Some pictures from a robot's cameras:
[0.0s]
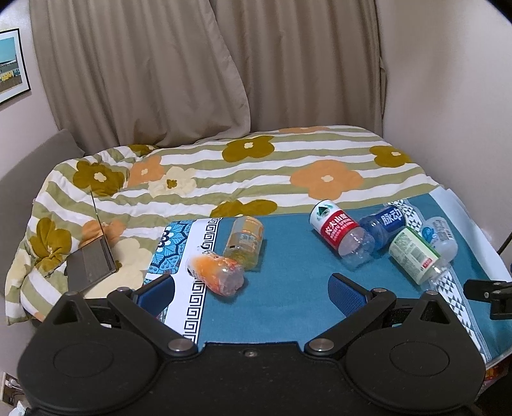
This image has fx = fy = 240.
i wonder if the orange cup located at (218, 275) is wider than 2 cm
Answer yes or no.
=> Yes
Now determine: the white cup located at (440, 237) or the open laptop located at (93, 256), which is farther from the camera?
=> Of the white cup located at (440, 237) and the open laptop located at (93, 256), the camera is farther from the open laptop.
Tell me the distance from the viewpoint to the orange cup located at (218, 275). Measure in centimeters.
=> The orange cup located at (218, 275) is at a depth of 34.7 cm.
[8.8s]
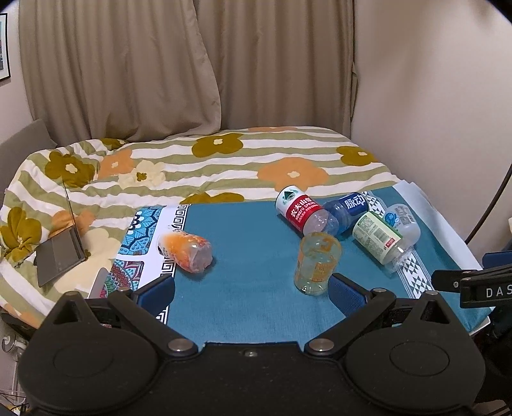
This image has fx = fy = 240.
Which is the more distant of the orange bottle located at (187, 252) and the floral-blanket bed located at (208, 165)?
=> Of the orange bottle located at (187, 252) and the floral-blanket bed located at (208, 165), the camera is farther from the floral-blanket bed.
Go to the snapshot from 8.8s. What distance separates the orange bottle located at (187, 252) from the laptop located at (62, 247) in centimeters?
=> The laptop located at (62, 247) lies at a distance from the orange bottle located at (187, 252) of about 68.0 cm.
